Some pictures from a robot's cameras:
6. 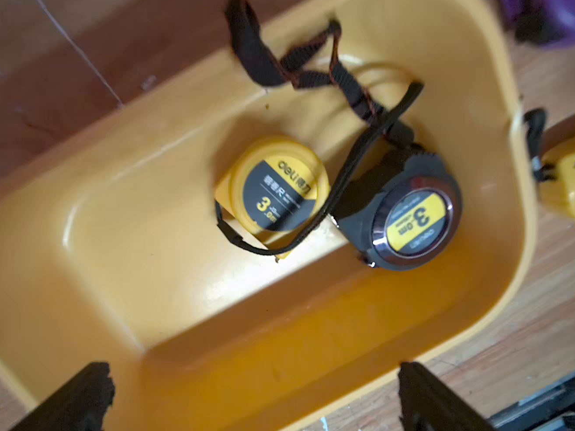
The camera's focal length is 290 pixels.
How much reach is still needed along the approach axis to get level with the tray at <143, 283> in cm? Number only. 9.2
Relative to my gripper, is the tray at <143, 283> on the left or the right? left
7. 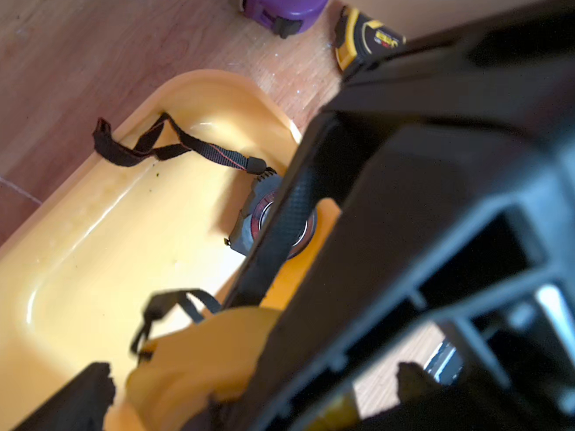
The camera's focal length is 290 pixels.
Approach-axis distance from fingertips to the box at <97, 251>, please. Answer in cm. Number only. 13.0
